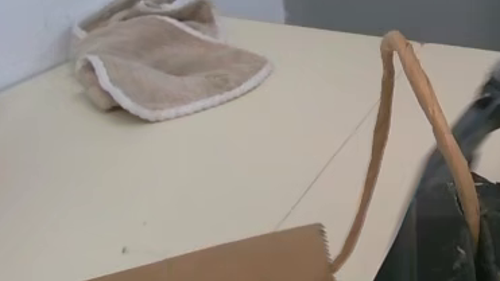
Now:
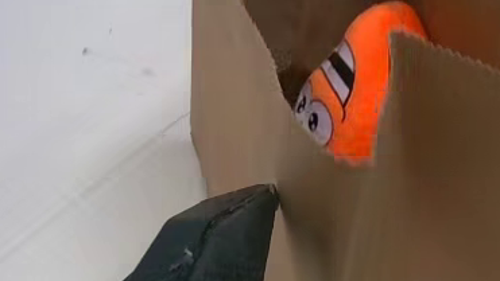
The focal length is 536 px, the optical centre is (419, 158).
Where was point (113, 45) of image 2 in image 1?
[148, 238]
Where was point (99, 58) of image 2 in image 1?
[136, 255]
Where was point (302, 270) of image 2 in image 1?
out of view
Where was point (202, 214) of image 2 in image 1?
on the gripper
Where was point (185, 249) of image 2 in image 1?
on the gripper
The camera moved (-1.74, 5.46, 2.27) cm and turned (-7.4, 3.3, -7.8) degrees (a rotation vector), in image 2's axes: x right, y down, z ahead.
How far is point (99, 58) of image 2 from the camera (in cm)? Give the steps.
In image 1: (136, 255)
Lens distortion: too large to triangulate
Depth ≈ 32.9 cm
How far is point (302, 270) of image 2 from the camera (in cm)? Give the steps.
In image 1: out of view, so can't triangulate
Depth ≈ 9.9 cm
